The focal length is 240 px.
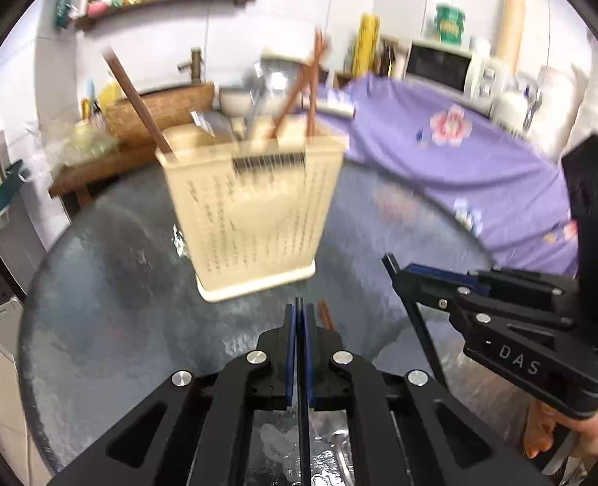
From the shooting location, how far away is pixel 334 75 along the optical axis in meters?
1.11

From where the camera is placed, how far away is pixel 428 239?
1.187 feet

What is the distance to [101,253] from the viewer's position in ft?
0.87

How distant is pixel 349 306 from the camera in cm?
25.5

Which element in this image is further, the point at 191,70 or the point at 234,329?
the point at 191,70

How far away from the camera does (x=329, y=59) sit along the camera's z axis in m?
1.02

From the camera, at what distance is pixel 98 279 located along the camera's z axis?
232 mm

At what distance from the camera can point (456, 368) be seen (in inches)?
7.81

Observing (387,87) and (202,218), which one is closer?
(202,218)

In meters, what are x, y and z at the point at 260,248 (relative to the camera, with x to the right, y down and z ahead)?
(-0.036, 0.005, 0.223)

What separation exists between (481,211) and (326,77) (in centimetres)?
83.6

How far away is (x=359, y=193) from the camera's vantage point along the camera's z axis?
444 mm

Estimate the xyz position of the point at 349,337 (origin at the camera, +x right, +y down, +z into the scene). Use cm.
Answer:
(5.1, 9.4, 22.6)

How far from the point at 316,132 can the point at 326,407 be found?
21.9cm

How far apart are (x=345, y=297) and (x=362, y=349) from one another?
65 millimetres

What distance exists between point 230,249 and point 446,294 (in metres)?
0.17

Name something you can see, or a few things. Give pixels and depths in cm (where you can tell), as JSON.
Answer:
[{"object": "cream slotted utensil basket", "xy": [254, 211], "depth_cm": 18.8}, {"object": "wicker basket", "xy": [163, 108], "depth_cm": 51.5}, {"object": "microwave", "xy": [439, 67], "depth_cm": 68.4}, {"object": "round dark table", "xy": [104, 282], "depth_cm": 23.2}, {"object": "thin black chopstick", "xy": [303, 436]}, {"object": "purple flowered cloth", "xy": [460, 171], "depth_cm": 61.9}]

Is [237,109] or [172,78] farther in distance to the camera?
[172,78]
